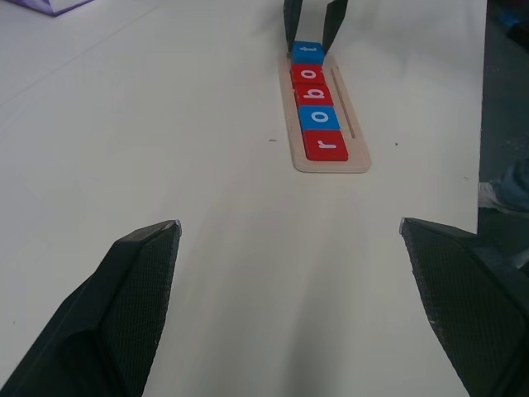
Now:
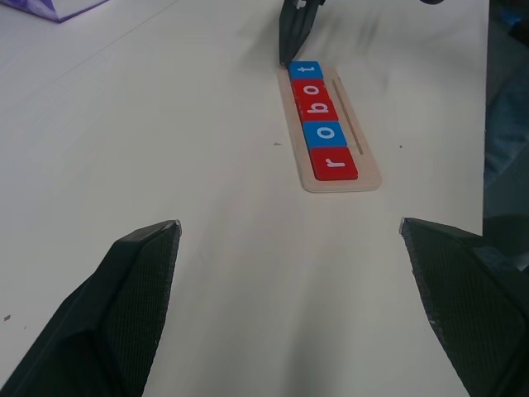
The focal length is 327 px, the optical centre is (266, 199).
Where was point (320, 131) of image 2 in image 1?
[314, 115]
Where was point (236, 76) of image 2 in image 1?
[237, 62]
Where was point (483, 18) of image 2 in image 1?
[484, 17]
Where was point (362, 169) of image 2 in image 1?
[353, 152]
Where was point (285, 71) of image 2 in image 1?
[287, 60]
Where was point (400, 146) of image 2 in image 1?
[392, 133]
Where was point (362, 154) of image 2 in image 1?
[354, 138]
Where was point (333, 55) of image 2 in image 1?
[333, 45]
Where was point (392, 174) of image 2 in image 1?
[382, 158]
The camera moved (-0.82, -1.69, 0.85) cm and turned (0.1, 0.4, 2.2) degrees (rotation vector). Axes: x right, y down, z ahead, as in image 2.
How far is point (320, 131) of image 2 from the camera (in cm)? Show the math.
Same point in image 1: (314, 115)
Lens distortion: small
With the camera's turn undone = (314, 115) rotated by (-0.1, -0.4, -2.2) degrees = (308, 114)
Disparity in y = 114 − 131 = -17 px
Pixels from centre = 114 − 199 = -85 px
Depth = (focal length × move down − pixels from centre × move ahead) ÷ disparity = (327 × (-1.69) − (-85) × 0.85) ÷ (-17) = (-552.63 − (-72.25)) ÷ (-17) = -480.38 ÷ (-17) = 28.3 cm
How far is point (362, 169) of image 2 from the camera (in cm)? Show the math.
Same point in image 1: (353, 152)
Lens distortion: small
With the camera's turn undone = (353, 152) rotated by (-0.1, -0.4, -2.2) degrees = (349, 149)
Disparity in y = 149 − 169 = -20 px
Pixels from centre = 149 − 199 = -50 px
Depth = (focal length × move down − pixels from centre × move ahead) ÷ disparity = (327 × (-1.69) − (-50) × 0.85) ÷ (-20) = (-552.63 − (-42.5)) ÷ (-20) = -510.13 ÷ (-20) = 25.5 cm
